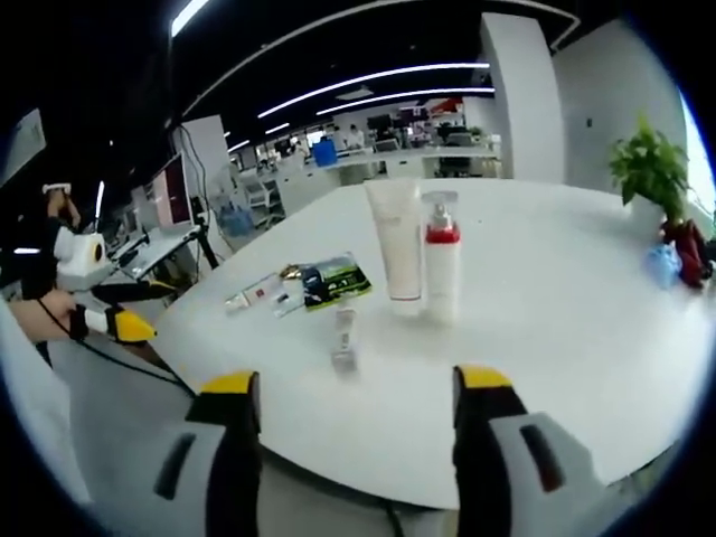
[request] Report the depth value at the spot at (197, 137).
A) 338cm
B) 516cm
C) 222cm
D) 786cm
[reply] A
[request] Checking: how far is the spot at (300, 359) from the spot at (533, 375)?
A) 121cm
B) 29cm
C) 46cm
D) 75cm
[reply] B
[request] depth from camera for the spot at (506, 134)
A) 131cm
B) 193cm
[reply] B
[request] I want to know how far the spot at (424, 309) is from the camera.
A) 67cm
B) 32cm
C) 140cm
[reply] B
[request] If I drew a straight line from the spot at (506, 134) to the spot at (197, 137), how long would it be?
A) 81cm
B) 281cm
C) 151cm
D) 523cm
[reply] D
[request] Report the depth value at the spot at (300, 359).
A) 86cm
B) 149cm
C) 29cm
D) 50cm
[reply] C
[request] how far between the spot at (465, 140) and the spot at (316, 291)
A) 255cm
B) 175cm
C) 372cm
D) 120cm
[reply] C
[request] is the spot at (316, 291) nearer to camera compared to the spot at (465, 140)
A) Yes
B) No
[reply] A
